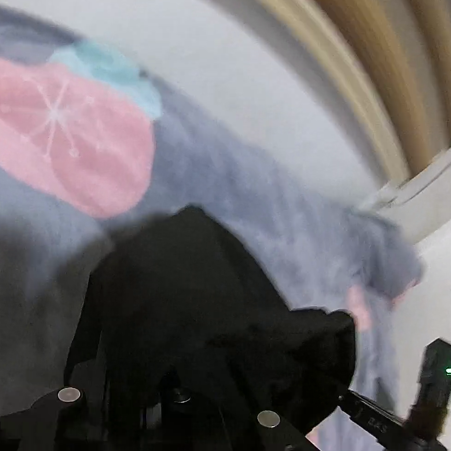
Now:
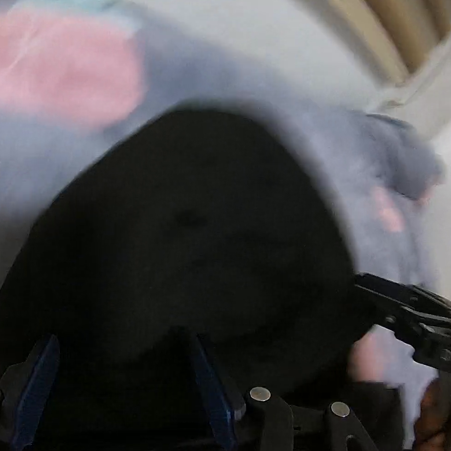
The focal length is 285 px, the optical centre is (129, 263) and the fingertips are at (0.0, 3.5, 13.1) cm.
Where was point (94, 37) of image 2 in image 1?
[120, 113]
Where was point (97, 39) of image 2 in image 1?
[122, 117]
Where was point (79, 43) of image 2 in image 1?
[105, 117]
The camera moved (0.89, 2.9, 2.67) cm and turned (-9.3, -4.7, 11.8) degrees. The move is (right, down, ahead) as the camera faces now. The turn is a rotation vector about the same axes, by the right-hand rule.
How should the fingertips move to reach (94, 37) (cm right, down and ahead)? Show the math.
Match in image 1: (120, 113)
Lens distortion: too large to triangulate
Estimated depth ~ 20.9 cm
Right of the camera ~ -3.3 cm
Down from the camera ~ -21.9 cm
Offset = (right, down, depth) - fingertips = (-3.3, -21.9, 20.9) - (0.0, 3.5, 13.1) = (-3.3, -25.4, 7.8) cm
Is that point where the fingertips would close? no
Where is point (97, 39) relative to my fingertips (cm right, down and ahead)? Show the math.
Match in image 1: (122, 117)
Lens distortion: too large to triangulate
Estimated depth ~ 20.9 cm
Right of the camera ~ -3.0 cm
Down from the camera ~ -21.4 cm
Offset = (right, down, depth) - fingertips = (-3.0, -21.4, 20.9) - (0.0, 3.5, 13.1) = (-3.0, -24.9, 7.8) cm
Is that point where the fingertips would close? no
